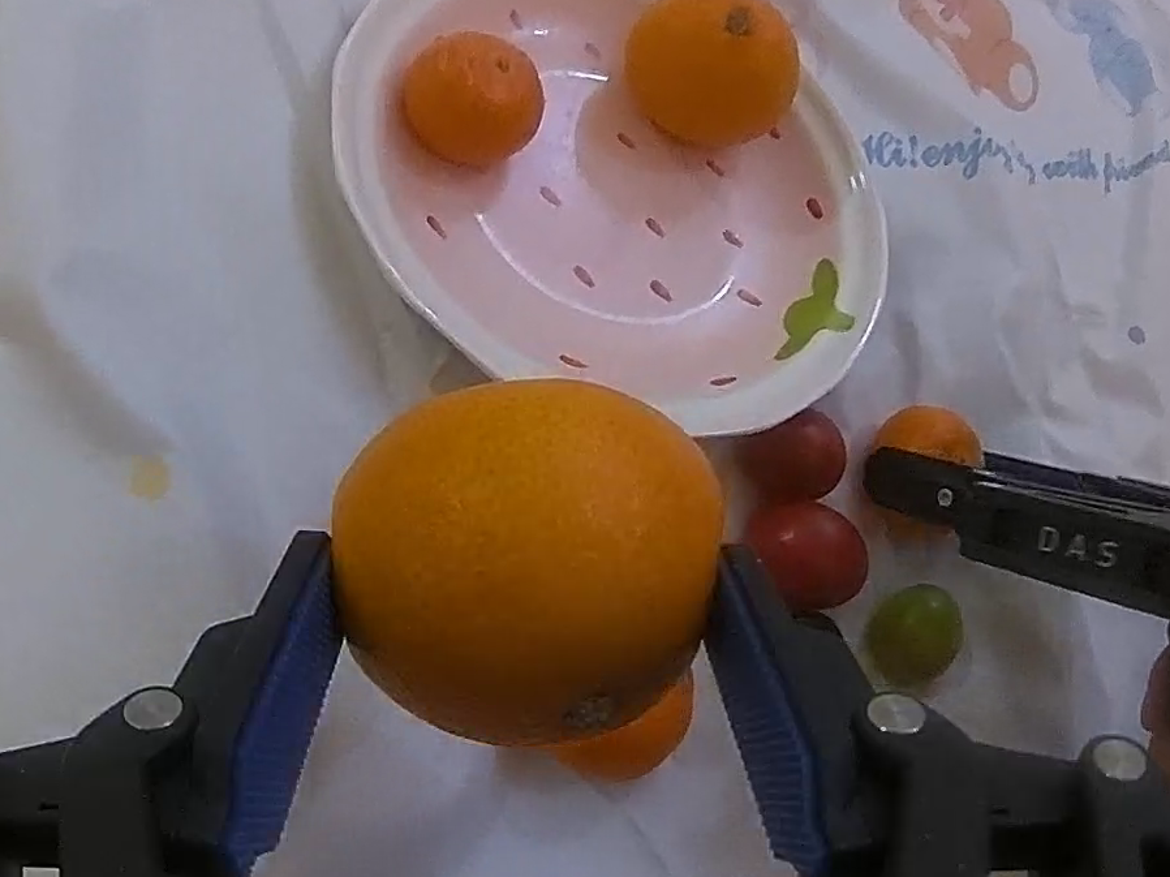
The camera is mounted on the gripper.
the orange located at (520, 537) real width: 5 cm.
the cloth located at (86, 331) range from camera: 17 cm.
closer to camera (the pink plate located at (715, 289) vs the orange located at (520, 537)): The orange.
